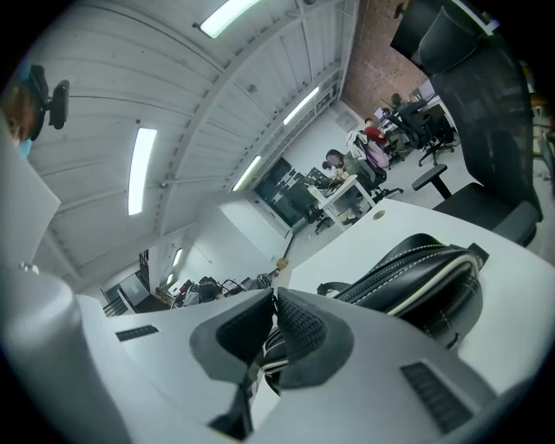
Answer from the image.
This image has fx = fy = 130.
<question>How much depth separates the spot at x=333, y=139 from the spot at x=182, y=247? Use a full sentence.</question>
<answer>Measured from the camera, the spot at x=182, y=247 sits behind the spot at x=333, y=139 by 0.67 m.</answer>
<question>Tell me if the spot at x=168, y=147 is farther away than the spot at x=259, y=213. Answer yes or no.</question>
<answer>No.</answer>
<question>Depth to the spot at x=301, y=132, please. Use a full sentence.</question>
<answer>From the lens, the spot at x=301, y=132 is about 3.76 m away.</answer>
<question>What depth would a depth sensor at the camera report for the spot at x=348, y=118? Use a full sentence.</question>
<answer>The depth of the spot at x=348, y=118 is 3.21 m.</answer>
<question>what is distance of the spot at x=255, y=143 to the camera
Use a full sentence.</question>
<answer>The depth of the spot at x=255, y=143 is 3.12 m.</answer>
